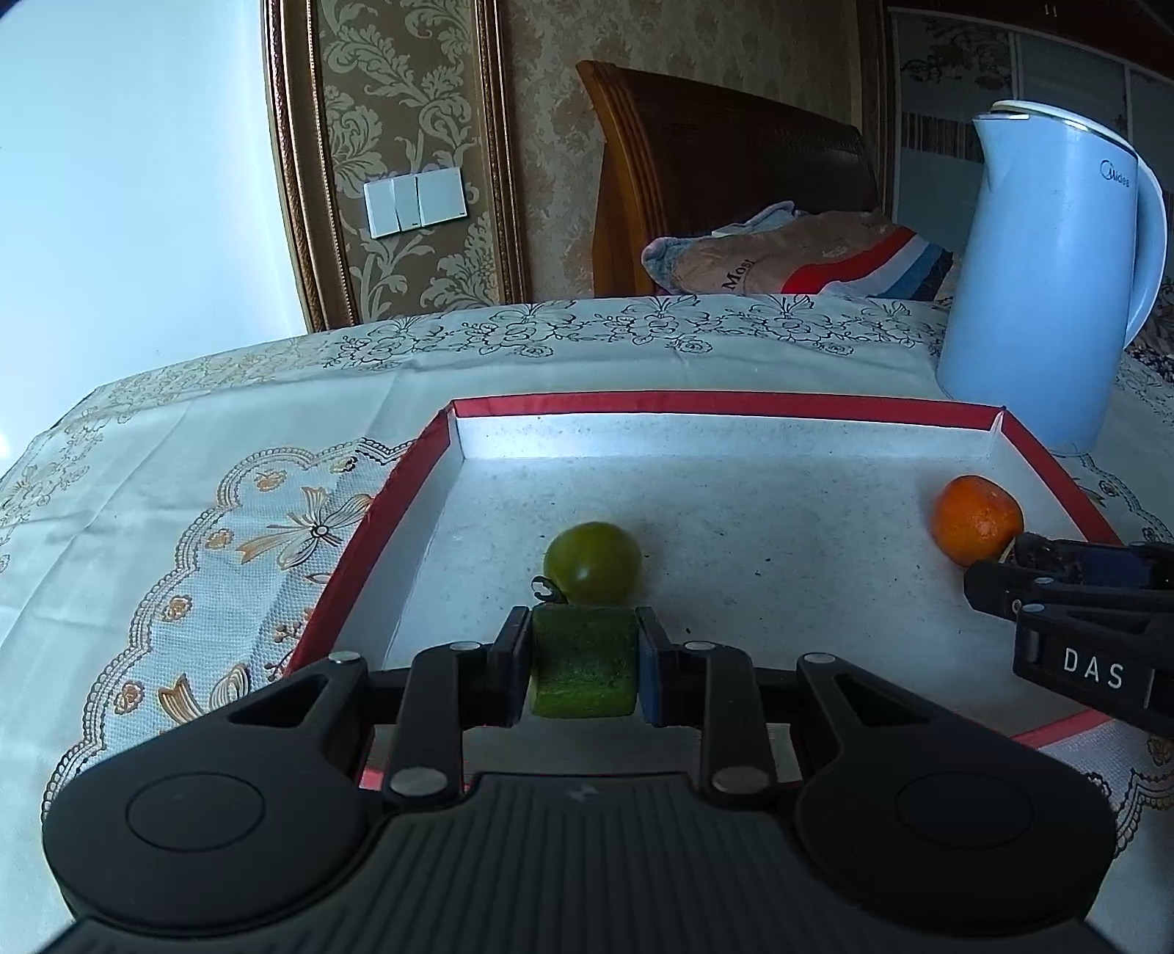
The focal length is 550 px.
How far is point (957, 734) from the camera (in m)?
0.060
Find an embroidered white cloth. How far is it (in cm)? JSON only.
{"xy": [177, 528], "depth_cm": 25.4}
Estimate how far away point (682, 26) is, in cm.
102.6
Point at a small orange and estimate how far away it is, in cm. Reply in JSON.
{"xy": [976, 521], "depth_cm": 18.6}
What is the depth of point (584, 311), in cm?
48.9
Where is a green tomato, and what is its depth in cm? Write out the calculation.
Pixel: (593, 561)
Edge pixels: (544, 563), (641, 563)
Span in the image = 641 - 544 = 97 px
Actual span: about 3.4 cm
Depth = focal length * actual span / span in the image = 550 * 3.4 / 97 = 19.3 cm
